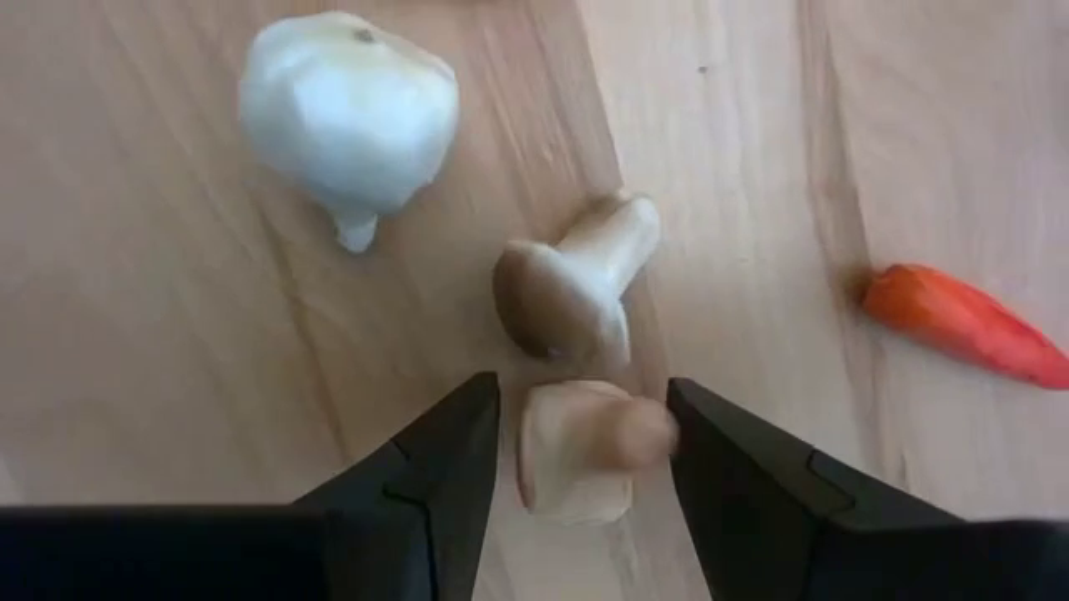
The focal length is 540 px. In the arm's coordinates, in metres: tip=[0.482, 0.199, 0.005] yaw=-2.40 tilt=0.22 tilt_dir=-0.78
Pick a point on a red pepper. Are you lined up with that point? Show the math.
Red pepper: pixel (966, 321)
Where the gripper would land: (591, 394)
Offset right in the image ≈ 0.073 m
Offset up in the image ≈ 0.016 m
Image right, in the arm's axes = (cos(yaw), sin(yaw)) = (cos(-2.40), sin(-2.40)) = (-0.737, -0.675)
Image up, in the arm's axes = (-sin(yaw), cos(yaw)) = (0.675, -0.737)
Move = offset right * image right + offset up * image up = 0.073 * (-0.737, -0.675) + 0.016 * (0.675, -0.737) = (-0.043, -0.061) m
New position = tip + move = (0.482, 0.199) + (-0.043, -0.061) = (0.439, 0.138) m
Length of the move = sqrt((-0.043)^2 + (-0.061)^2) = 0.075 m
Lined up (within 0.02 m)? 0.075 >= 0.02, so no
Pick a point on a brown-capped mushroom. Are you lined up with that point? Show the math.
Brown-capped mushroom: pixel (568, 286)
Where the gripper would land: (591, 394)
Offset right in the image ≈ -0.005 m
Offset up in the image ≈ 0.022 m
Image right, in the arm's axes = (cos(yaw), sin(yaw)) = (cos(-2.40), sin(-2.40)) = (-0.737, -0.675)
Image up, in the arm's axes = (-sin(yaw), cos(yaw)) = (0.675, -0.737)
Move = offset right * image right + offset up * image up = -0.005 * (-0.737, -0.675) + 0.022 * (0.675, -0.737) = (0.019, -0.013) m
New position = tip + move = (0.482, 0.199) + (0.019, -0.013) = (0.501, 0.186) m
Length of the move = sqrt(0.019^2 + (-0.013)^2) = 0.023 m
Lined up (within 0.02 m)? 0.023 >= 0.02, so no
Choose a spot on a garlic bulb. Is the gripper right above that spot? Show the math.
Garlic bulb: pixel (348, 102)
Where the gripper would land: (591, 394)
Offset right in the image ≈ -0.038 m
Offset up in the image ≈ 0.051 m
Image right, in the arm's axes = (cos(yaw), sin(yaw)) = (cos(-2.40), sin(-2.40)) = (-0.737, -0.675)
Image up, in the arm's axes = (-sin(yaw), cos(yaw)) = (0.675, -0.737)
Move = offset right * image right + offset up * image up = -0.038 * (-0.737, -0.675) + 0.051 * (0.675, -0.737) = (0.062, -0.012) m
New position = tip + move = (0.482, 0.199) + (0.062, -0.012) = (0.544, 0.187) m
Length of the move = sqrt(0.062^2 + (-0.012)^2) = 0.063 m
Lined up (within 0.02 m)? 0.063 >= 0.02, so no
